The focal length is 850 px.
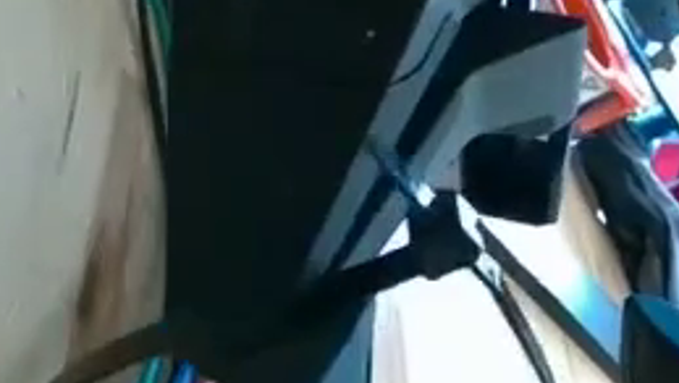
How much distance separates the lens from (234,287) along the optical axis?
0.097m

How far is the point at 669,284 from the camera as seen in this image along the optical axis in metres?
0.537

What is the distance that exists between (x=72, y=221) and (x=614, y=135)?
476 millimetres

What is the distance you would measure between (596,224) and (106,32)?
41.7 centimetres

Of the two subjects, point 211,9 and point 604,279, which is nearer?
point 211,9

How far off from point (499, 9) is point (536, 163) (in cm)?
6.4

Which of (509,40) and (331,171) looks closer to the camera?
(331,171)

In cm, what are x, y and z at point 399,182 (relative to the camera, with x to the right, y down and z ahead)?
(0.8, -0.1, 11.0)

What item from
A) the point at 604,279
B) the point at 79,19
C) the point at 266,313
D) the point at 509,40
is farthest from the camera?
the point at 604,279

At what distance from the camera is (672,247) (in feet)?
1.799

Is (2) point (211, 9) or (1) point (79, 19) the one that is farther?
(1) point (79, 19)

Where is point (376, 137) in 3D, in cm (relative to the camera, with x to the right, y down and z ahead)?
(0.5, -0.6, 10.2)

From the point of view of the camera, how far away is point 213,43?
4.20 inches

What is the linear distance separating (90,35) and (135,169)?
0.112 ft

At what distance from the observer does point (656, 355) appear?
0.288 ft

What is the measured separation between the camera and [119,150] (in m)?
0.195

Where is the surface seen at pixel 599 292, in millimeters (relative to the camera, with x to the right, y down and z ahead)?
(142, 55, 452)

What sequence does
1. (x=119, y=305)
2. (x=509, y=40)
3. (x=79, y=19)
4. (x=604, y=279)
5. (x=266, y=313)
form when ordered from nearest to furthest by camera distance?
(x=266, y=313), (x=509, y=40), (x=119, y=305), (x=79, y=19), (x=604, y=279)

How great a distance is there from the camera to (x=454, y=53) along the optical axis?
0.127m

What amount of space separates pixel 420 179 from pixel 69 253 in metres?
0.081

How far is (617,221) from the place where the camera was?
0.562m

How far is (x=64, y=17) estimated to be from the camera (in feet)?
0.650
